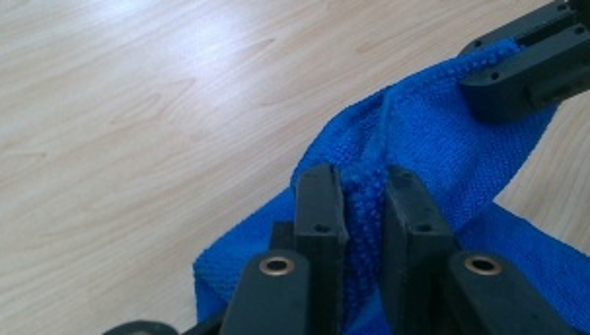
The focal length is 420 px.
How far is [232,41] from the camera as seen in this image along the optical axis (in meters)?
0.32

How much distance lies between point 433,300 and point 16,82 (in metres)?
0.30

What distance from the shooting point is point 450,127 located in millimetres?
138

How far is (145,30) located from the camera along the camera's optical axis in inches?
12.62

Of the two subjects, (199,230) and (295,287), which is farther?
(199,230)

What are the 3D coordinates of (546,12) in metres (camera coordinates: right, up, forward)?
(0.086, 0.053, 0.141)

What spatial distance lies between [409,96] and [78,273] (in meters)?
0.16

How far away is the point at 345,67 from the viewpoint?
0.984ft

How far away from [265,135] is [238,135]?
0.63 inches

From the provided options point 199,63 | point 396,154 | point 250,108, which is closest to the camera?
point 396,154

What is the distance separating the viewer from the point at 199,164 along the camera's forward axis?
23.6cm

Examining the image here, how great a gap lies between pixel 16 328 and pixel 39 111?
13.6 cm

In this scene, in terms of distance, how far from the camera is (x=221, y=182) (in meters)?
0.23

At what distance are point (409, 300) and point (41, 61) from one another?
307 millimetres

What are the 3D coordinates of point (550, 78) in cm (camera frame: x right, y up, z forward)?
(8.0, 2.8, 12.9)

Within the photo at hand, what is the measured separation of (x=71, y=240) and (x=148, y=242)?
36 millimetres

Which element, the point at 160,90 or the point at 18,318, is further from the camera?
the point at 160,90

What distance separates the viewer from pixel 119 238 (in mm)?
205

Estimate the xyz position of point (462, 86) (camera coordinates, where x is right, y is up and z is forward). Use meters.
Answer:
(0.055, 0.027, 0.138)

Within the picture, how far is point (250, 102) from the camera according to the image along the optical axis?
27.2 centimetres

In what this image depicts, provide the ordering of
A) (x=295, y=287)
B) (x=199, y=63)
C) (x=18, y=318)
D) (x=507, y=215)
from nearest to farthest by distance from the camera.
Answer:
(x=295, y=287), (x=18, y=318), (x=507, y=215), (x=199, y=63)

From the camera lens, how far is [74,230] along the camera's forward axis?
0.21m

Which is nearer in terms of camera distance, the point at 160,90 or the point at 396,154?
the point at 396,154
